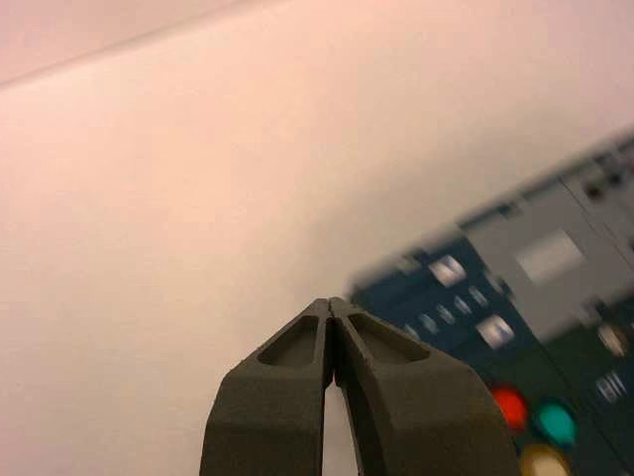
Comparing point x=179, y=344 and point x=136, y=130, the smaller distance from the camera belongs to point x=179, y=344.
The depth of point x=60, y=65 is 0.53 m.
From the viewpoint of this photo, point x=205, y=82 is 0.53 m away.
Point x=441, y=89 sits 0.51 m from the camera.
The range from the camera to point x=287, y=50 is 0.54 m.
The distance from the camera to point x=92, y=65 comes out to 0.54 m.
